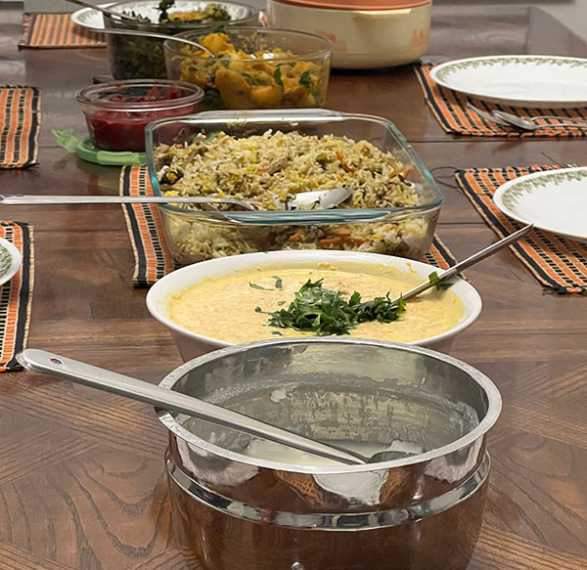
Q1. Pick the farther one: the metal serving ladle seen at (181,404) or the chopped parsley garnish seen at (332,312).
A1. the chopped parsley garnish

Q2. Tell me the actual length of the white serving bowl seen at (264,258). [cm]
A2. 25.0 centimetres

